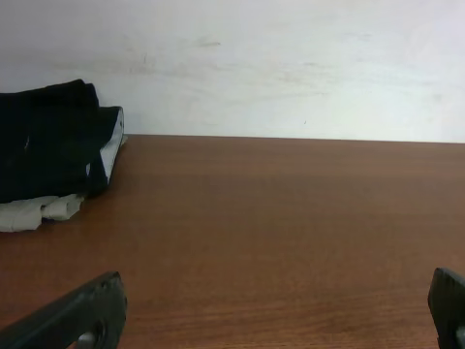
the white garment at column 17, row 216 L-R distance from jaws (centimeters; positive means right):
-28.9
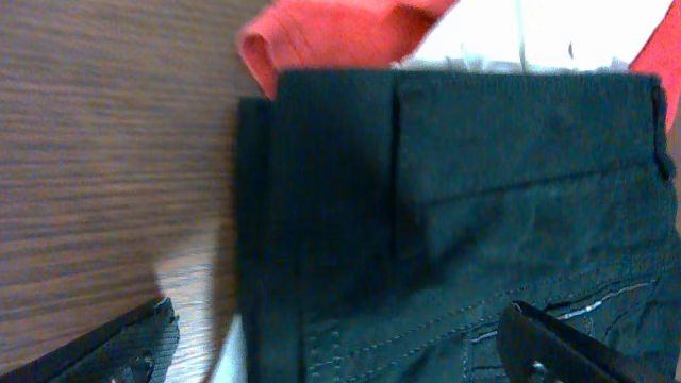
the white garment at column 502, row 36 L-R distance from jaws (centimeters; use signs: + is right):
6.6
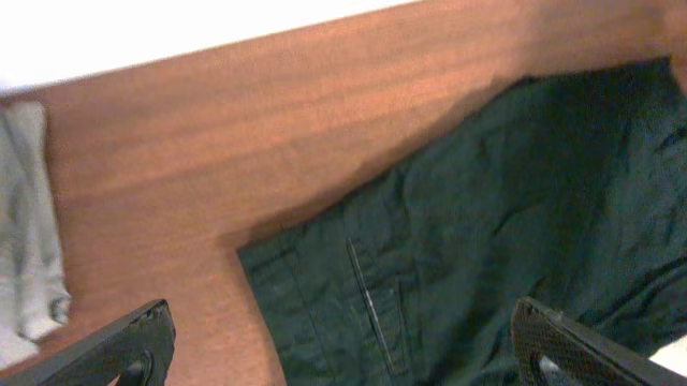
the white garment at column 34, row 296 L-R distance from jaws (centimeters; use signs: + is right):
-29.0
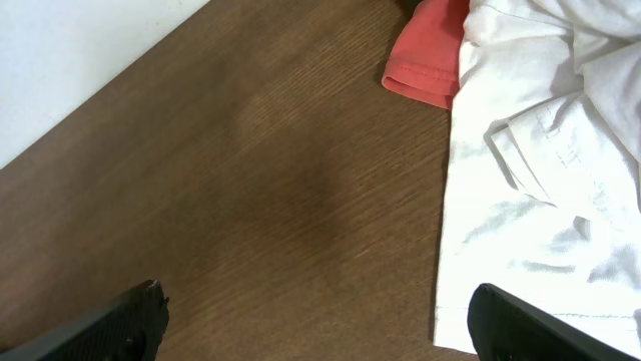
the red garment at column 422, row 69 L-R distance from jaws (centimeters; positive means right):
6.5
